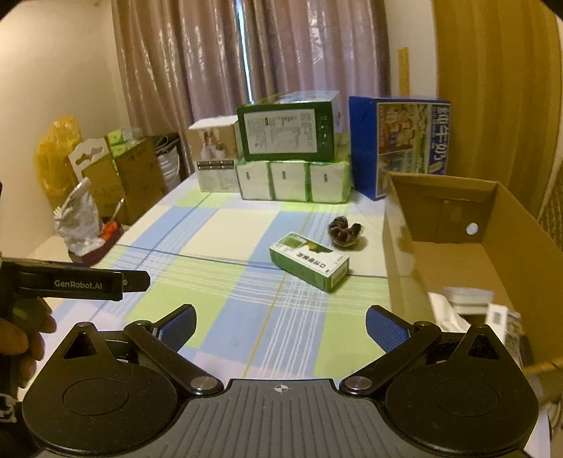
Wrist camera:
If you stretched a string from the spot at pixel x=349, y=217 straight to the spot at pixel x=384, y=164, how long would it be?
About 14.4 centimetres apart.
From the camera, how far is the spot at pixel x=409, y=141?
Depth: 51.7 centimetres.
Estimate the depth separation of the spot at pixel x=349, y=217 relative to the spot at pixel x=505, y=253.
21.0 centimetres more distance.
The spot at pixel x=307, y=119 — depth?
48.4 centimetres or so.
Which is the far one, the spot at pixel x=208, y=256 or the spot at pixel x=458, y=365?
The spot at pixel x=208, y=256 is deeper.
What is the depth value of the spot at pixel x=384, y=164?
Looks like 52.3 centimetres.
